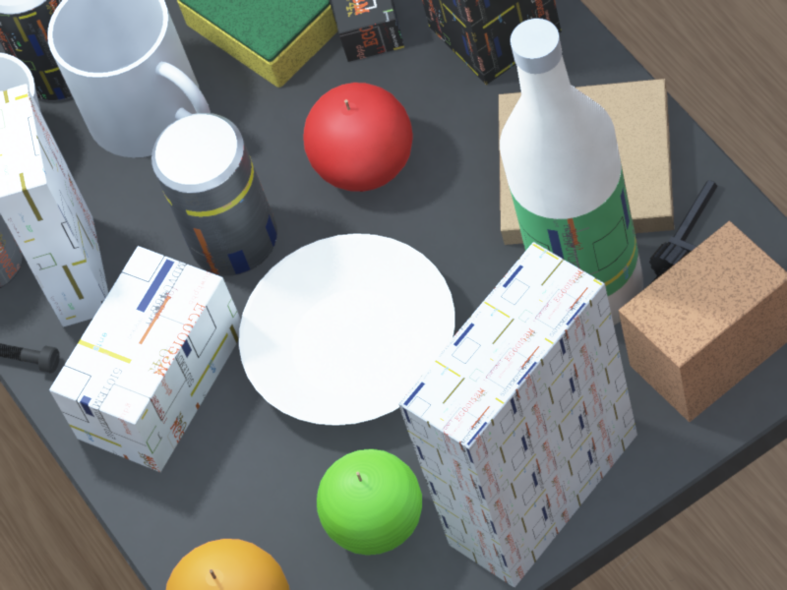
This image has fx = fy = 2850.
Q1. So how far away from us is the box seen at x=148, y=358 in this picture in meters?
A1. 1.97m

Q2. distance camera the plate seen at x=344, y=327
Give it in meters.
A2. 2.03m

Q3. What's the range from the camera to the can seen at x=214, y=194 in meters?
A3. 1.98m

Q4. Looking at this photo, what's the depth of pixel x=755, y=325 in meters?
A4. 1.92m

